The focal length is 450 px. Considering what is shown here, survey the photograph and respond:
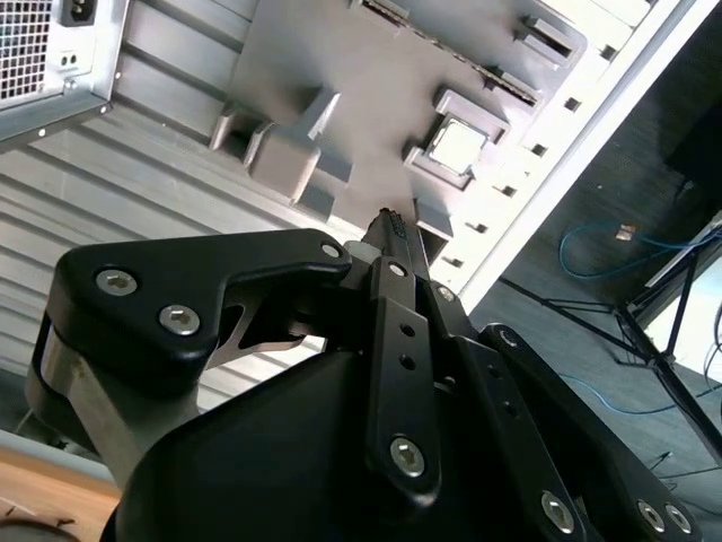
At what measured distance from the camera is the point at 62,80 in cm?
30.6

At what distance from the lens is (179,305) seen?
77 mm

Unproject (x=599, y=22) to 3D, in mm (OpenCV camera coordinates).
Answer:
(168, -171, 308)

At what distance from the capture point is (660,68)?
32.1cm

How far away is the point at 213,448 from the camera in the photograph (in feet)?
0.20

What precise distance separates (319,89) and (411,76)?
0.226ft

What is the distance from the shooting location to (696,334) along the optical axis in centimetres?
130.8

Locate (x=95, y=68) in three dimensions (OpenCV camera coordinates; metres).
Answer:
(-0.199, -0.150, 0.332)

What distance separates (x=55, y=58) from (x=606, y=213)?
1.34 metres

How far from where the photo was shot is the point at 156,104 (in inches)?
14.01

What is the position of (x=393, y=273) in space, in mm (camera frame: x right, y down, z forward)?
(9, 2, 121)

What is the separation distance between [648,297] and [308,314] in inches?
55.47

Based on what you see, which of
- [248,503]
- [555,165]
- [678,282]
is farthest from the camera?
[678,282]

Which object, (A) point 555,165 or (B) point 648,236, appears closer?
(A) point 555,165

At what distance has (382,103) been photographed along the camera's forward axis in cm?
33.8

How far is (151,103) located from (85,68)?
4.9cm

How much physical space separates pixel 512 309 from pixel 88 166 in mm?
1343

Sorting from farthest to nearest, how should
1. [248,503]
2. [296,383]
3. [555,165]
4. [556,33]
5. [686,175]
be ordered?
[686,175], [555,165], [556,33], [296,383], [248,503]

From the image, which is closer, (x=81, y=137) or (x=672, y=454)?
(x=81, y=137)

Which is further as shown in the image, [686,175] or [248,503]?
[686,175]

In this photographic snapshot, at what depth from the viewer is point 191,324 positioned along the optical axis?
75 millimetres

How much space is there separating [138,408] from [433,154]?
1.006ft

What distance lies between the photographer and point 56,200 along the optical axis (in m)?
0.41
